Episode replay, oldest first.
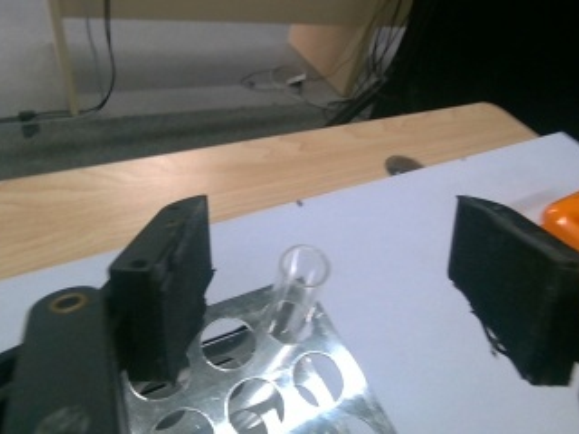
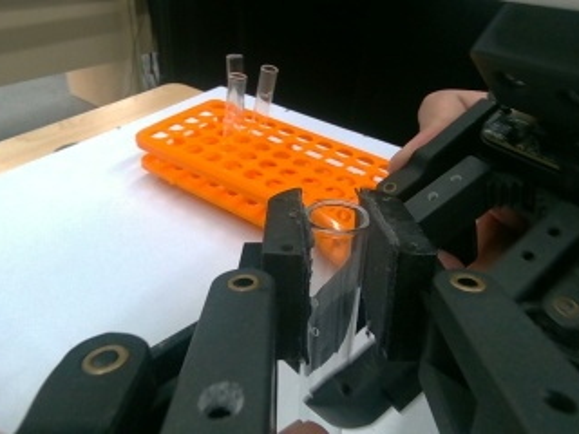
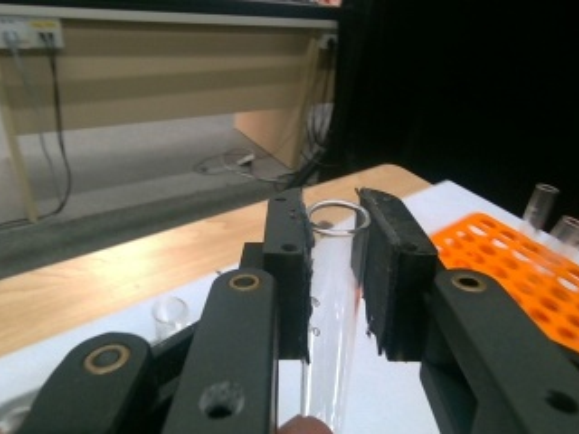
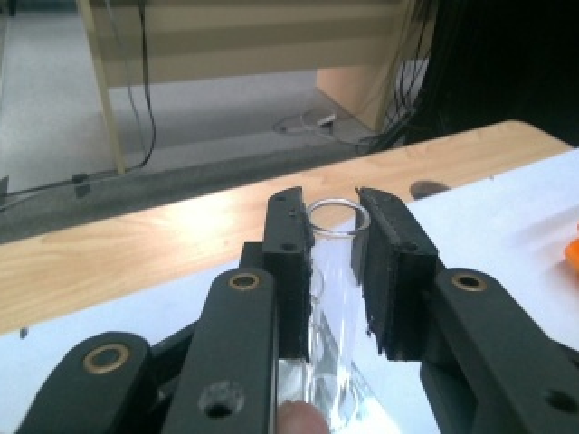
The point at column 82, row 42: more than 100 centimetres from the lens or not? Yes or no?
yes
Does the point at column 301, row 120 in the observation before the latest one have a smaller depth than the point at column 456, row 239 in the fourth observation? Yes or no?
no
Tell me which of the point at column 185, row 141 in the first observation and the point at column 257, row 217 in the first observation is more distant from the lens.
point at column 185, row 141 in the first observation
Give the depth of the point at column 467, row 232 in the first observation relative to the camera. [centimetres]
9.8
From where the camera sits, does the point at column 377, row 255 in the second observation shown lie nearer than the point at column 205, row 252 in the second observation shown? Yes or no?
yes
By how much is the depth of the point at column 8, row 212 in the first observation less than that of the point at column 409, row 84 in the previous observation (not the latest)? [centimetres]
106.2
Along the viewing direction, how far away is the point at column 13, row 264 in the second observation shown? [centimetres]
29.5
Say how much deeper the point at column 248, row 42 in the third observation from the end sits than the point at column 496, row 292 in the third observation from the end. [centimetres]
123.9
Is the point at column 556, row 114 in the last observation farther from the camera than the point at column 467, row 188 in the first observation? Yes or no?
yes
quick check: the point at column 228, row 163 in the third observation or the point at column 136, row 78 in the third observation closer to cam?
point at column 136, row 78 in the third observation
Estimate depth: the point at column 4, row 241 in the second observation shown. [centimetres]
31.4
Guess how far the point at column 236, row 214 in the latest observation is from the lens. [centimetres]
34.3
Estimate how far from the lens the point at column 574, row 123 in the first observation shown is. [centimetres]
101.0
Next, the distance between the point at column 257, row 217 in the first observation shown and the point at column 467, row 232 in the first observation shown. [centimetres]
19.3
